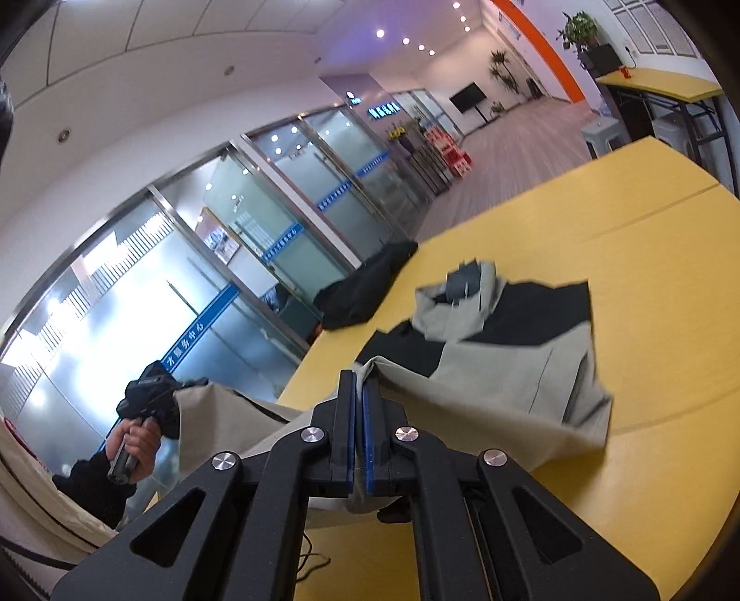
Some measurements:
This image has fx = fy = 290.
By my estimate, the surface at (305, 190) is 2.86m from the camera.
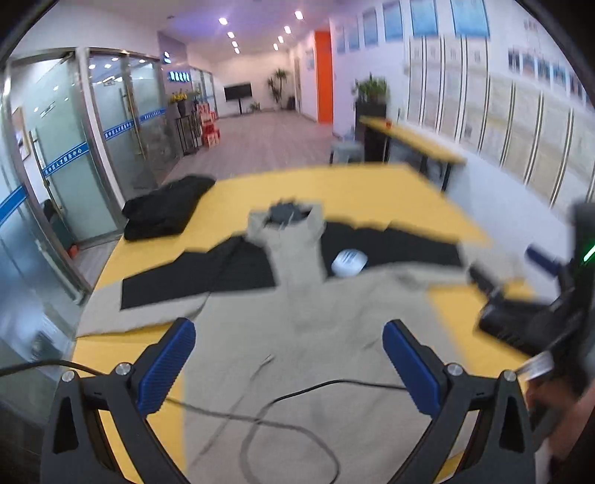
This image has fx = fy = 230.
By my estimate, the surface at (417, 286) is 0.53m from the camera.
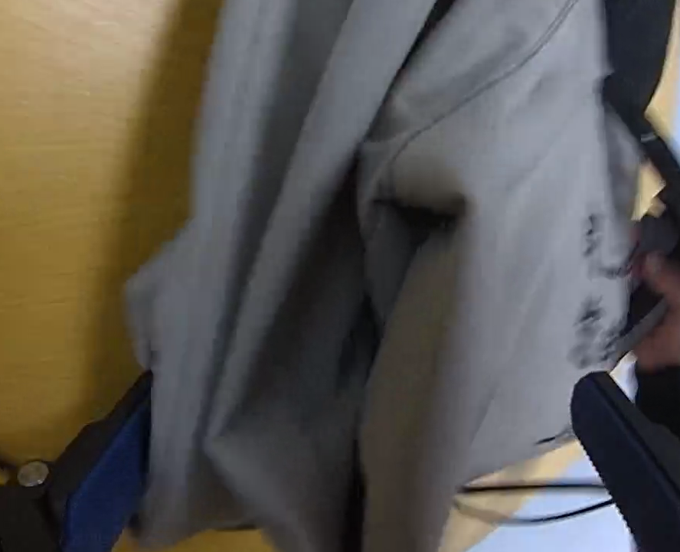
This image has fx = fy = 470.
By my estimate, the surface at (596, 400) is 0.09m from the camera.
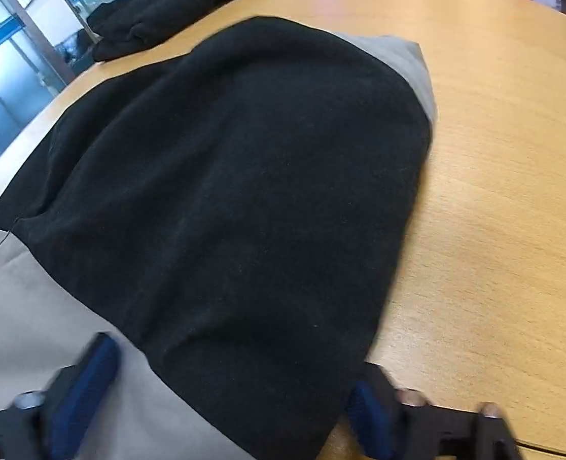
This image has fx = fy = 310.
By my estimate, the surface at (50, 82) is 1.33m from the camera.
